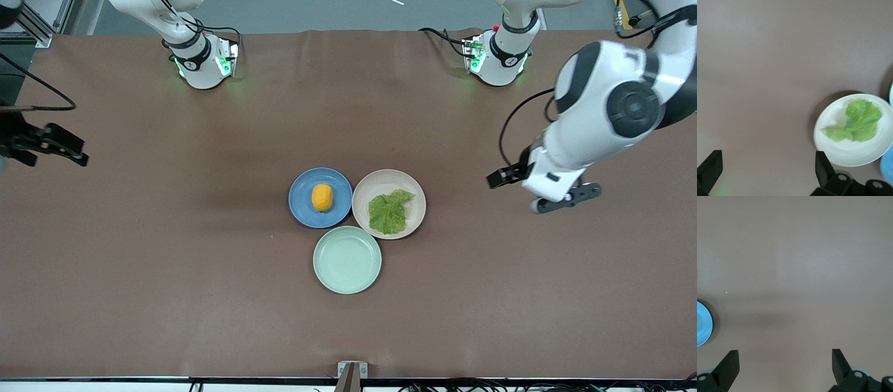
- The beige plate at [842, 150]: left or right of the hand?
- Right
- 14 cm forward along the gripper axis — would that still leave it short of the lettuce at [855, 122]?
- Yes
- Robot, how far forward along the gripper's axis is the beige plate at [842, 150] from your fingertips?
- 30.6 cm
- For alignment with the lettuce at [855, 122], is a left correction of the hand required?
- No
